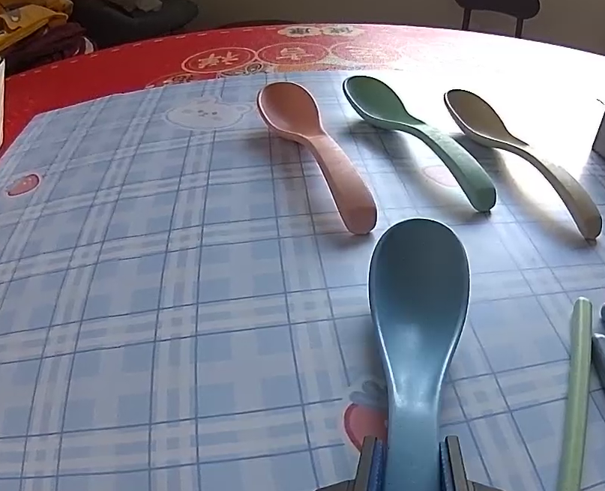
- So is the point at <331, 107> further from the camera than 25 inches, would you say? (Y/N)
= N
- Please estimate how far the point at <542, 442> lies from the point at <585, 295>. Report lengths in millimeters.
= 82
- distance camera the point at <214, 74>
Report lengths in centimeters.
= 39.5
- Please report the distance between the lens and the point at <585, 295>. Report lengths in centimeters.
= 17.4
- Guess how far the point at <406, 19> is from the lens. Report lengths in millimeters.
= 1193
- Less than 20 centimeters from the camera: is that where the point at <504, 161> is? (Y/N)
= N
